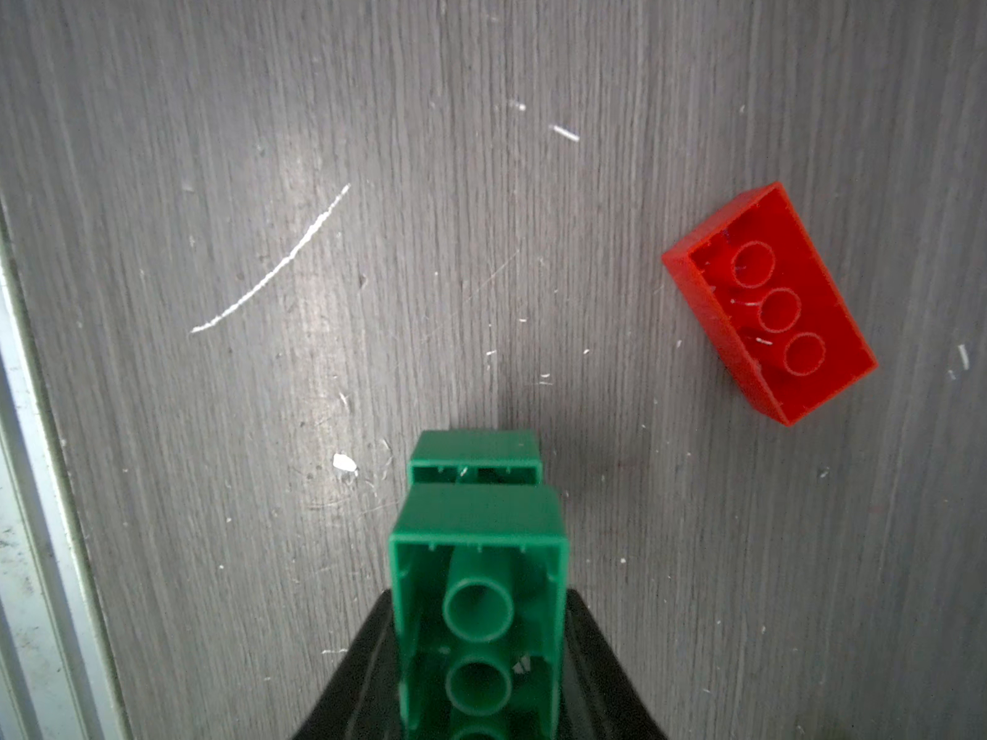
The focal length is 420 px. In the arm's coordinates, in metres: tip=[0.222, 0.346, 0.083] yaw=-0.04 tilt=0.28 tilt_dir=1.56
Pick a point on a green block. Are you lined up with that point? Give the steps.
Green block: at (478, 513)
Spot straight below the gripper: (492, 609)
Error right in the picture ≈ -0.002 m
Error up in the picture ≈ 0.028 m
Picture right, in the arm's axes = (cos(yaw), sin(yaw)) = (cos(-0.04), sin(-0.04)) = (0.999, -0.040)
Picture up, in the arm's axes = (-sin(yaw), cos(yaw)) = (0.040, 0.999)
Move = error right × picture right + error up × picture up = -0.002 × (0.999, -0.040) + 0.028 × (0.040, 0.999) = (-0.001, 0.028) m
Goal = tip + move = (0.222, 0.346) + (-0.001, 0.028) = (0.221, 0.374) m
Length of the move = √((-0.001)² + 0.028²) = 0.028 m
Lined up (within 0.02 m)? 0.028 ≥ 0.02, so no
